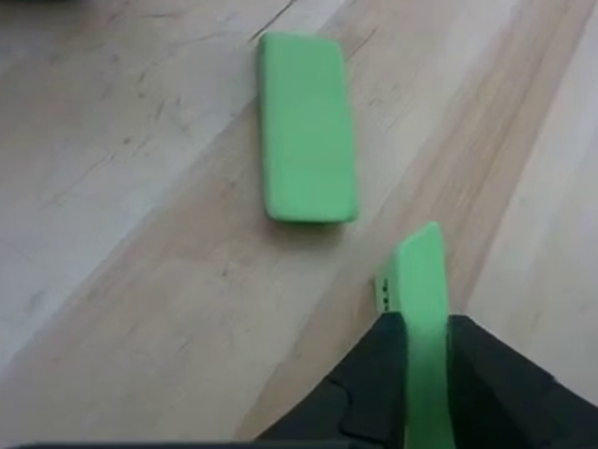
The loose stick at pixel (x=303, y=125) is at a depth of 5.0 inches.
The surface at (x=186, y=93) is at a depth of 5.4 inches.
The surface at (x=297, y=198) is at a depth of 4.7 inches.
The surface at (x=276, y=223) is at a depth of 5.1 inches.
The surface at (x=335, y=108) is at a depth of 5.2 inches.
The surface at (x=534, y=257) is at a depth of 5.4 inches.
